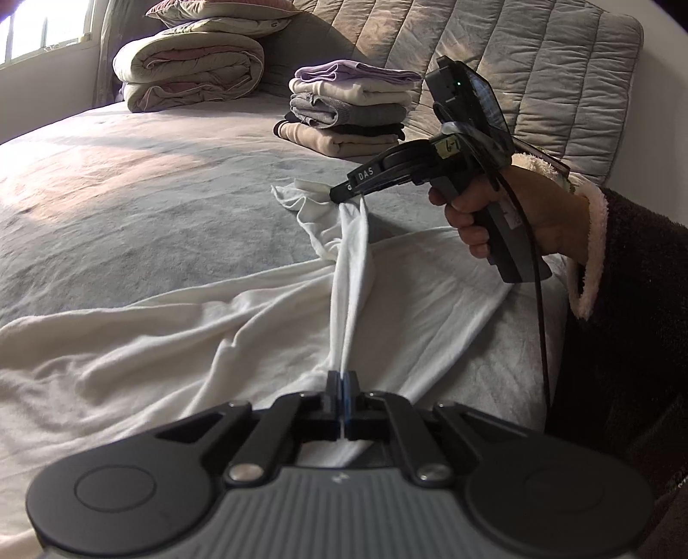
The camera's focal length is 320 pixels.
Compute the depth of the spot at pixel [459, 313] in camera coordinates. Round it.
24cm from the camera.
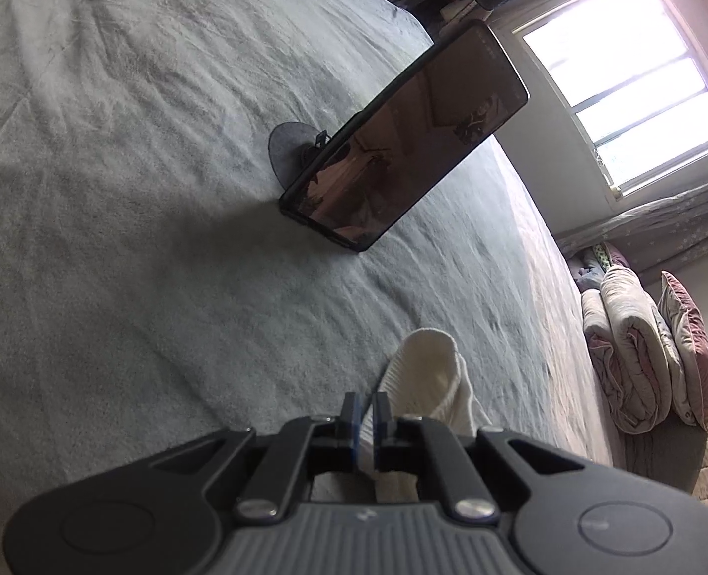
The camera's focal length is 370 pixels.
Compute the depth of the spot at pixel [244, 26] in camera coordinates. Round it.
27cm from the camera.
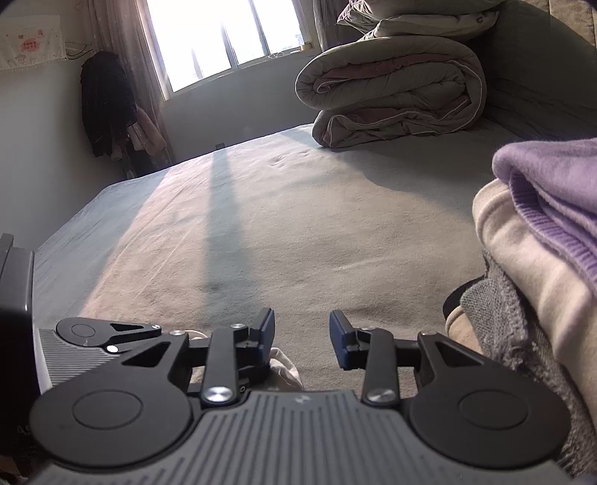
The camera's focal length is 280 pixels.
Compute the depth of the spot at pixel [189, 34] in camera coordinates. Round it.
179cm from the camera.
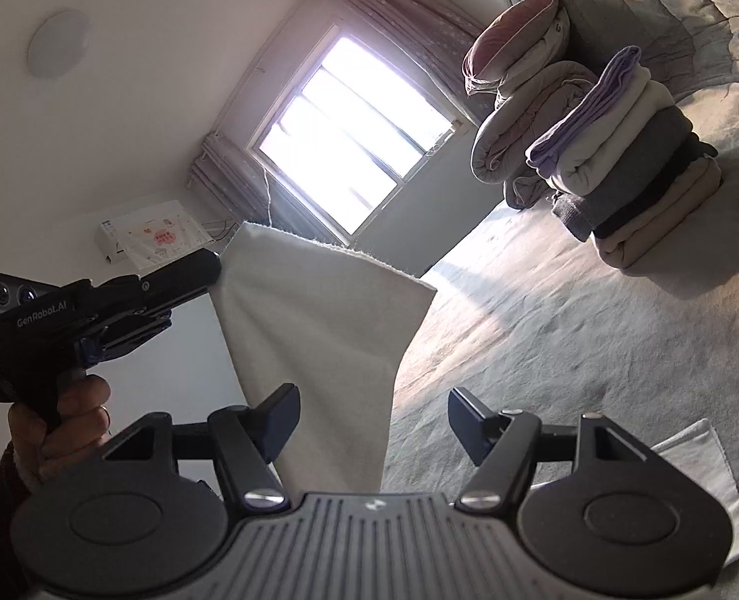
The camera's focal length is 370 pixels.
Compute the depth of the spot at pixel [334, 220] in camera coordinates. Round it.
313cm from the camera.
